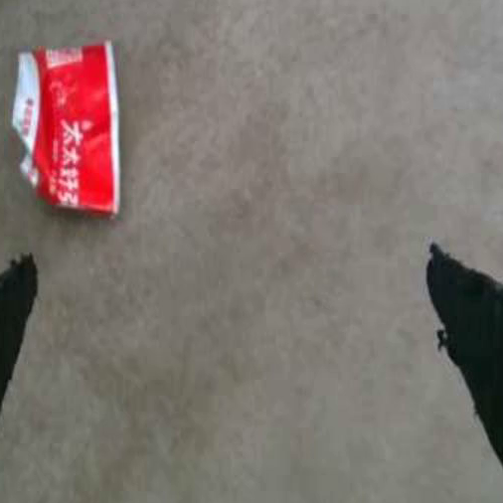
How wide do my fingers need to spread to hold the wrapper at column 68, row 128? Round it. 10cm.
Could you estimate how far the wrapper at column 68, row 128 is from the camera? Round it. 49cm.
